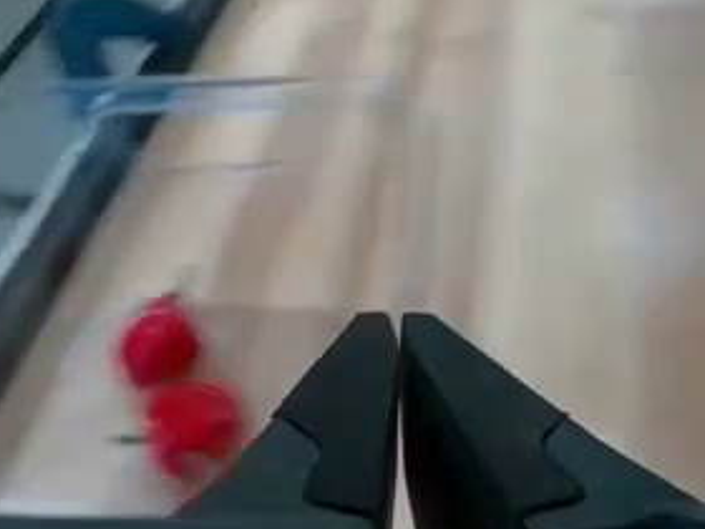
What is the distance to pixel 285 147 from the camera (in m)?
0.403

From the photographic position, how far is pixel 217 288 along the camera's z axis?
0.345m

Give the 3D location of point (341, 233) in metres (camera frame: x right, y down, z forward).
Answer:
(-0.005, -0.014, 0.357)

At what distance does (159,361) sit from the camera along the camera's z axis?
0.291 m

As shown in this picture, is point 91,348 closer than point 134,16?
Yes

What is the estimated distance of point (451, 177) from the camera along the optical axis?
0.370 m

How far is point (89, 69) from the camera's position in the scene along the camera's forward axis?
0.470m

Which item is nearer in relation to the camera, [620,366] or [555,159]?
[620,366]

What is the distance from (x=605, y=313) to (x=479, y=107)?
0.452 ft

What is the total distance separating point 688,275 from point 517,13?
0.667 feet

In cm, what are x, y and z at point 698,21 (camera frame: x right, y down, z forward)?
(17.8, -12.6, 41.8)

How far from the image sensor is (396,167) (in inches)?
14.94

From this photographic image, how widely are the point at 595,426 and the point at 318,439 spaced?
225 mm

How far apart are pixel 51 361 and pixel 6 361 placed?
0.72 inches

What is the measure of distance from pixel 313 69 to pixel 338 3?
67 mm

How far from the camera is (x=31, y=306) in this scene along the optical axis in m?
0.343

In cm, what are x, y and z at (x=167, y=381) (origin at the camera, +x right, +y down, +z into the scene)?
(-6.6, 4.1, 29.1)

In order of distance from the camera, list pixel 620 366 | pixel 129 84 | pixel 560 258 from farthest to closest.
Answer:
1. pixel 129 84
2. pixel 560 258
3. pixel 620 366

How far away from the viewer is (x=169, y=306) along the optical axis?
1.001ft

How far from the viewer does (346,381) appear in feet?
0.273

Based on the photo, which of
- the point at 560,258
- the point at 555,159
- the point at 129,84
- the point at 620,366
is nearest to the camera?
the point at 620,366

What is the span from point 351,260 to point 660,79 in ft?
0.588

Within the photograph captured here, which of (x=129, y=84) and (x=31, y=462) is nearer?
(x=31, y=462)
